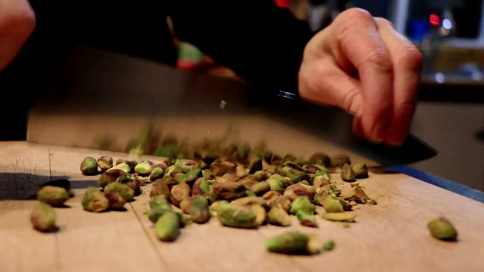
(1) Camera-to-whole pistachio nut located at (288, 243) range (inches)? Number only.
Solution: 11.4
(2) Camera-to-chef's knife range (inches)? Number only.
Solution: 16.6
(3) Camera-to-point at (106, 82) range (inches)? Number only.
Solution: 17.2
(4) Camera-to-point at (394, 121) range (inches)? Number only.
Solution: 15.2
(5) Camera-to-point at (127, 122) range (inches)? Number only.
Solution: 16.9
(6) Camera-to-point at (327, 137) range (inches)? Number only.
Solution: 16.3
